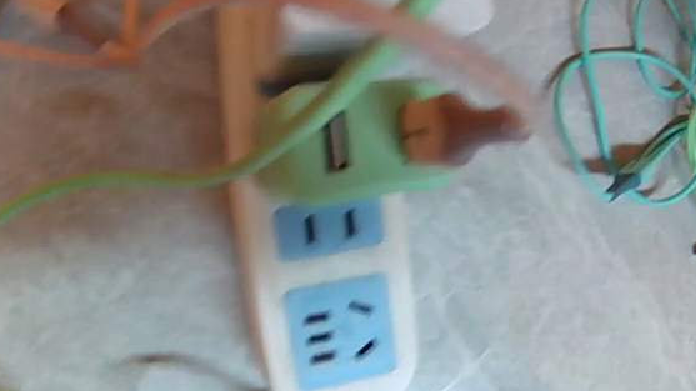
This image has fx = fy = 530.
Relative to where the power strip is, is the pink connector farther from the lens or closer to it?
Closer.

Versus the pink connector, is the power strip further right or further left in the image?
Left.

Getting the pink connector to the green plug means moving it which way on screen, right or left?
Left.

can you tell me if the power strip is down or up from the pink connector in the picture?
Down.

Should the power strip go down or up in the frame in order to reach the green plug?
Up.

Would a finger opening of 3 cm be wide enough for the pink connector? True or false?
True.

